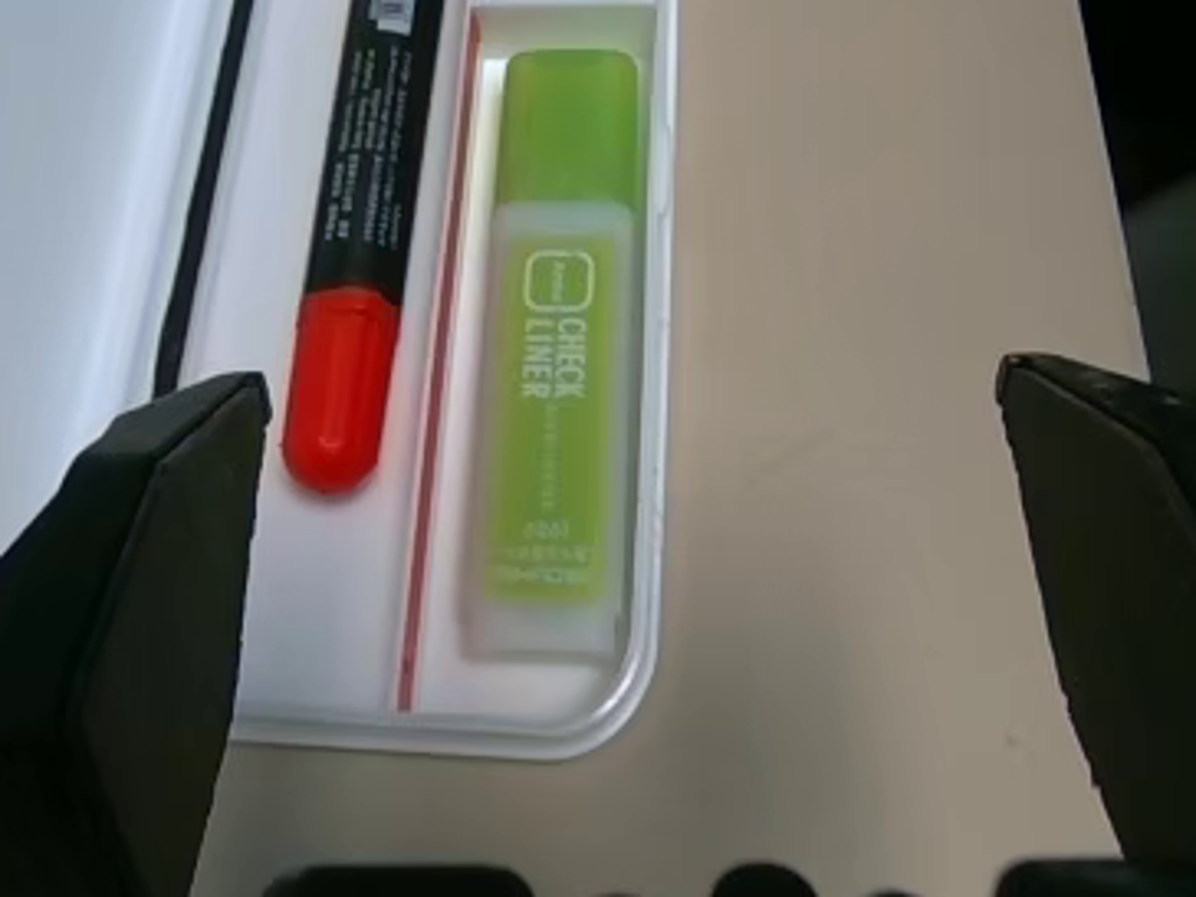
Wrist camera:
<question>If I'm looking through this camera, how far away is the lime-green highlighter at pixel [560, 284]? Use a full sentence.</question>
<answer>In camera coordinates, the lime-green highlighter at pixel [560, 284] has a depth of 0.220m.</answer>
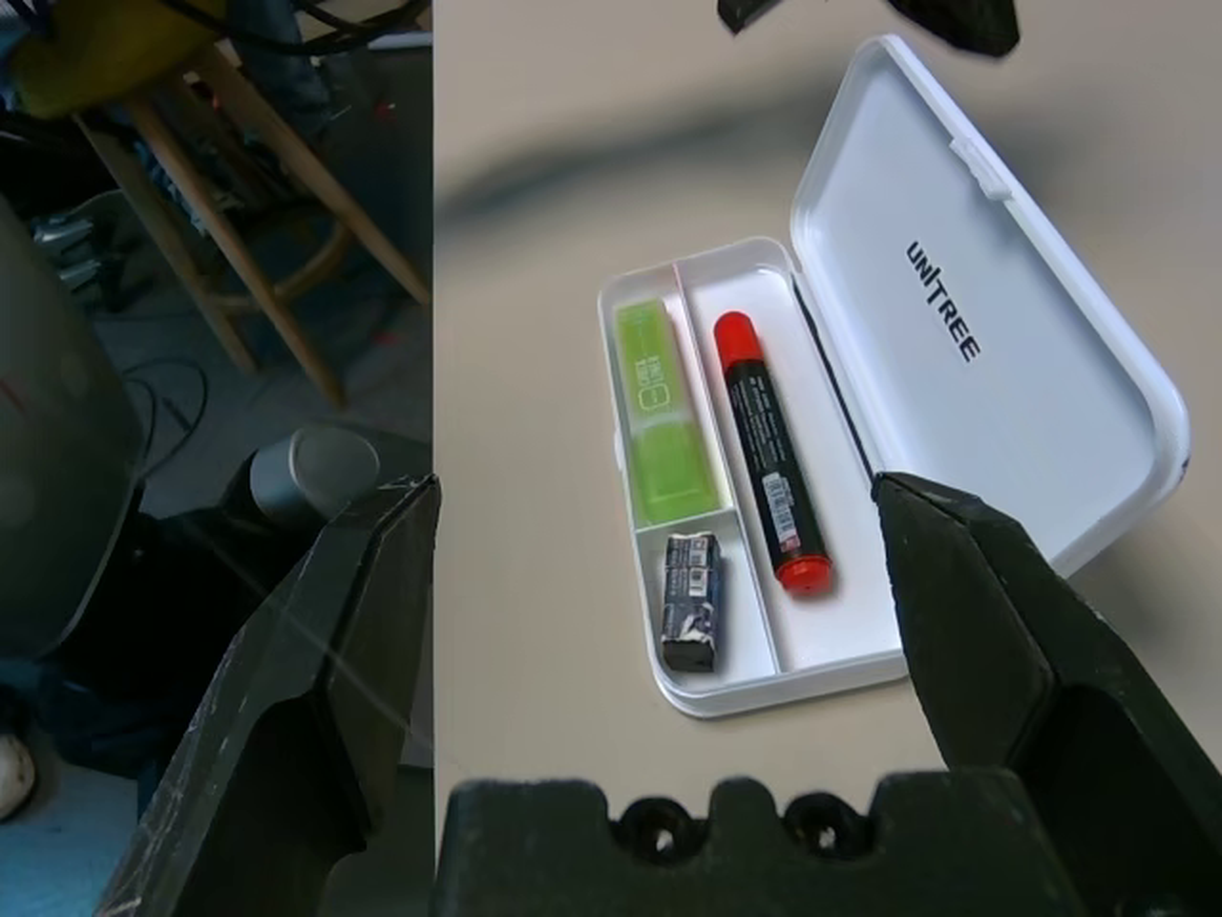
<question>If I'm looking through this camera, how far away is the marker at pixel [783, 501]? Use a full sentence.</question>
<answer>In camera coordinates, the marker at pixel [783, 501] has a depth of 0.248m.</answer>
